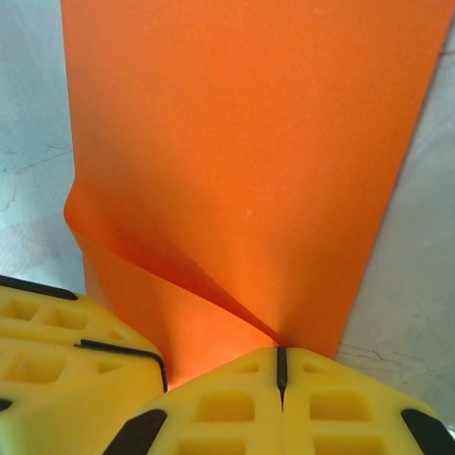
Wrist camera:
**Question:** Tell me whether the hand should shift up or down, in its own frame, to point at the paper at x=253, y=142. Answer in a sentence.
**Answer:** To aim directly at the paper at x=253, y=142, the end effector must shift, in its own frame, up.

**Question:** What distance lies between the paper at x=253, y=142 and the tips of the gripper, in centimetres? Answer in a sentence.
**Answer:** The paper at x=253, y=142 is located 5.5 cm from the end effector's fingertips.

